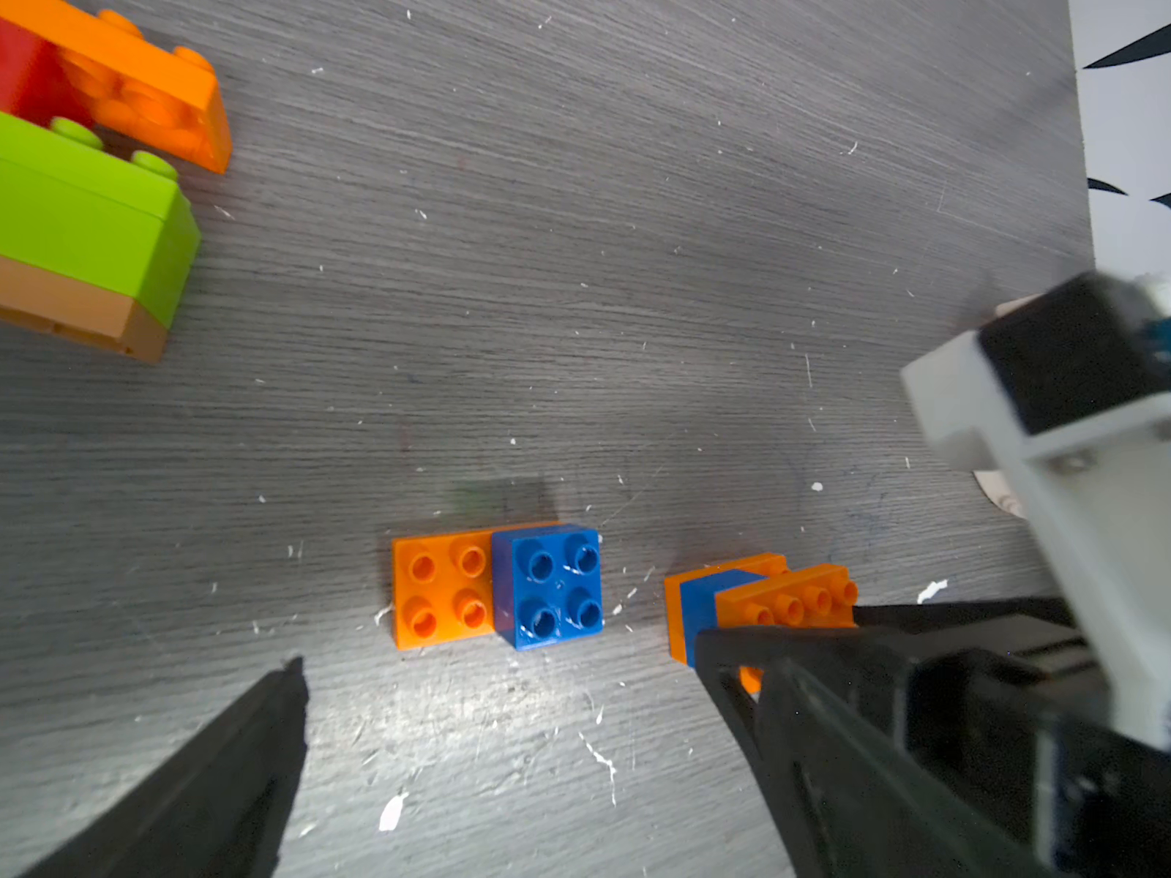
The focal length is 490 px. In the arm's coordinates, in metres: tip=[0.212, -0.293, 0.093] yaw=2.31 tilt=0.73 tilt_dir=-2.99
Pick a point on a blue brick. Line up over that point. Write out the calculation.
Blue brick: pixel (544, 559)
Going straight down, the gripper lands at: (430, 621)
Gap right in the image ≈ 0.030 m
Gap up in the image ≈ 0.018 m
Image right, in the arm's axes = (cos(yaw), sin(yaw)) = (cos(2.31), sin(2.31)) = (-0.674, 0.739)
Image up, in the arm's axes = (-sin(yaw), cos(yaw)) = (-0.739, -0.674)
Move = gap right * image right + gap up * image up = 0.030 * (-0.674, 0.739) + 0.018 * (-0.739, -0.674) = (-0.034, 0.010) m
Target = tip + move = (0.212, -0.293) + (-0.034, 0.010) = (0.178, -0.283) m
Length of the move = sqrt((-0.034)^2 + 0.010^2) = 0.035 m
Lined up before the move (within 0.02 m)? 0.035 >= 0.02, so no
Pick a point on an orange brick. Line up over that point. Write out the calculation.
Orange brick: pixel (148, 89)
Going straight down, the gripper lands at: (430, 621)
Gap right in the image ≈ -0.078 m
Gap up in the image ≈ 0.130 m
Image right, in the arm's axes = (cos(yaw), sin(yaw)) = (cos(2.31), sin(2.31)) = (-0.674, 0.739)
Image up, in the arm's axes = (-sin(yaw), cos(yaw)) = (-0.739, -0.674)
Move = gap right * image right + gap up * image up = -0.078 * (-0.674, 0.739) + 0.130 * (-0.739, -0.674) = (-0.043, -0.145) m
Target = tip + move = (0.212, -0.293) + (-0.043, -0.145) = (0.169, -0.438) m
Length of the move = sqrt((-0.043)^2 + (-0.145)^2) = 0.151 m
Lined up before the move (within 0.02 m)? 0.151 >= 0.02, so no
